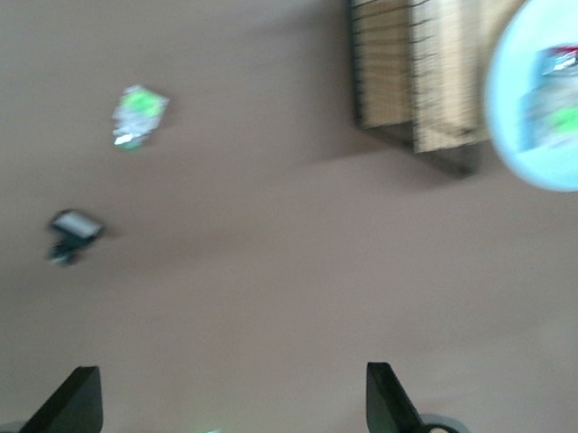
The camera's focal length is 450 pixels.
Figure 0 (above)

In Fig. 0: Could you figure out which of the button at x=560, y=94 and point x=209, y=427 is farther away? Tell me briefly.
My answer is point x=209, y=427.
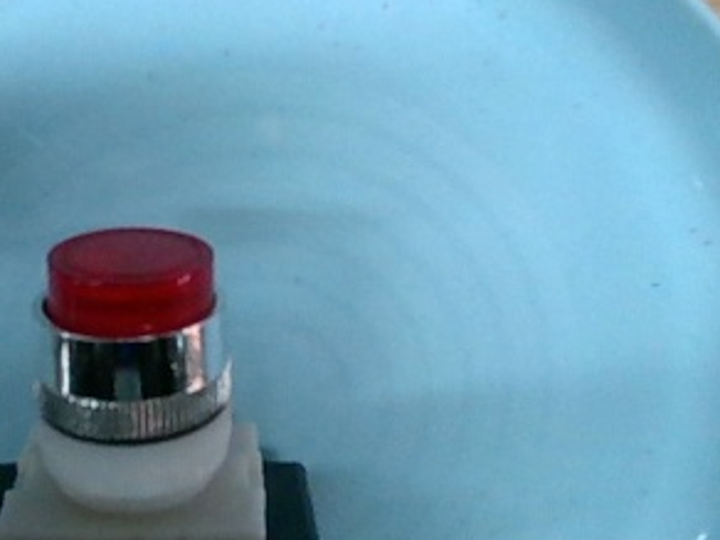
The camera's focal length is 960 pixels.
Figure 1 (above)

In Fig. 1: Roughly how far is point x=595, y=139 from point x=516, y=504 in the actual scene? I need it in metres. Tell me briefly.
The distance is about 0.07 metres.
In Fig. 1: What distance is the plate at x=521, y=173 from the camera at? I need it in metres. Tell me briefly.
Depth: 0.18 metres.
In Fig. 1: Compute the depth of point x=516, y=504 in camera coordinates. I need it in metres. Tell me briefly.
About 0.19 metres from the camera.
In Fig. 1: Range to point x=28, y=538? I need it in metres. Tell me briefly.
I'd estimate 0.13 metres.
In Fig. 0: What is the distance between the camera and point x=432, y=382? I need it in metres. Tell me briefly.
It's 0.69 metres away.
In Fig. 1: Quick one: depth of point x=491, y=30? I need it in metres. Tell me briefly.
That's 0.17 metres.
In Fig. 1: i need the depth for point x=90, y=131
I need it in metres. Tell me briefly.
I'd estimate 0.16 metres.
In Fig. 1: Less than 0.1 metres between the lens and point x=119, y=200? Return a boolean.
false
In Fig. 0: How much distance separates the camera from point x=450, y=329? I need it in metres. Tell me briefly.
That's 0.66 metres.
